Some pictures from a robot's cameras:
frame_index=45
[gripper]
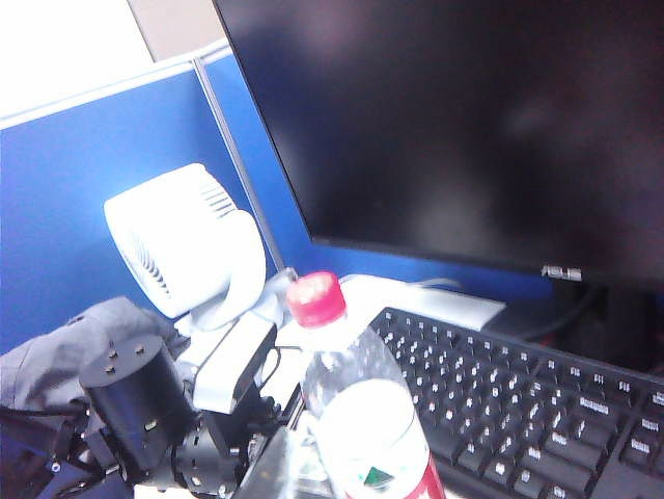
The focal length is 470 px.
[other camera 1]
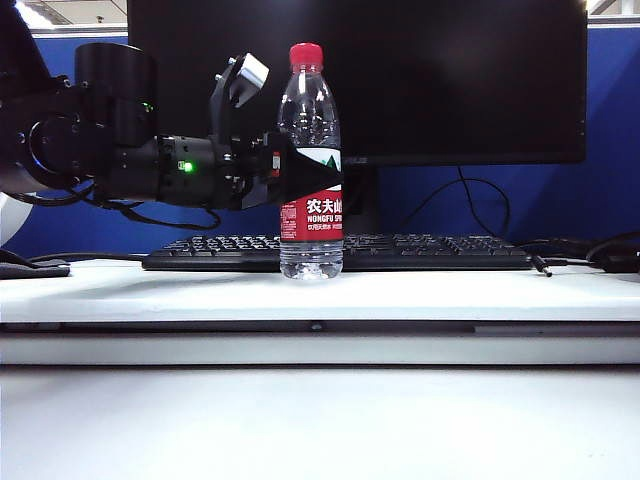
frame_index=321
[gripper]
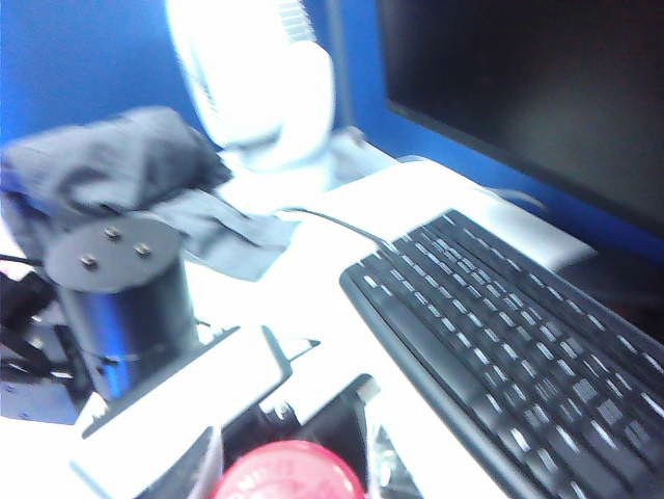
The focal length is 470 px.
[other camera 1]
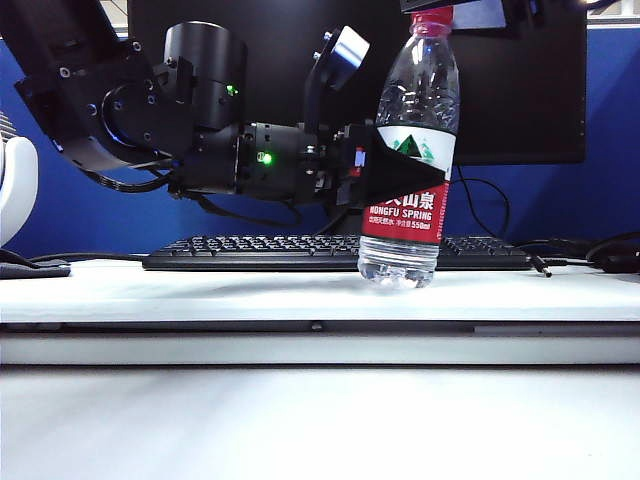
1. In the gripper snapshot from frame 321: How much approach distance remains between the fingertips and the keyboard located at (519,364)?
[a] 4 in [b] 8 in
[b] 8 in
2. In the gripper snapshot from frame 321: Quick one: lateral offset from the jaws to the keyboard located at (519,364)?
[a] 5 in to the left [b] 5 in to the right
[b] 5 in to the right
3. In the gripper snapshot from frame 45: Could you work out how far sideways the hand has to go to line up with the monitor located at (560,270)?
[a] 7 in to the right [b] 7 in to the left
[a] 7 in to the right
